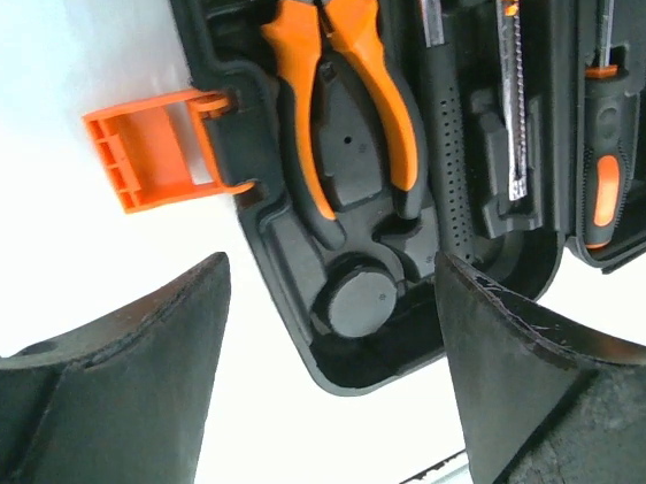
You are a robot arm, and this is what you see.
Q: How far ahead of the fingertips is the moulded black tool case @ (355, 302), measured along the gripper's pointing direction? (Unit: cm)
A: 1.2 centimetres
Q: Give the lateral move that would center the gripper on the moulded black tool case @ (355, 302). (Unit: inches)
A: right by 0.4 inches
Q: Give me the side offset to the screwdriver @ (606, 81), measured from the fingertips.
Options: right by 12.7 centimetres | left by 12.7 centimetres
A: right by 12.7 centimetres
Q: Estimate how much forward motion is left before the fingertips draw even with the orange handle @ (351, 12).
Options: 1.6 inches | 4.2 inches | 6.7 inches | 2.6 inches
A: 2.6 inches
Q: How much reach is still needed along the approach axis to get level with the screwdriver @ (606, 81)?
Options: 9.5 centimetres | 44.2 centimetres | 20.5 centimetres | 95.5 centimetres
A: 9.5 centimetres
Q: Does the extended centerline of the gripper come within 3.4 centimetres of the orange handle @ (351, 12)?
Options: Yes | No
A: No
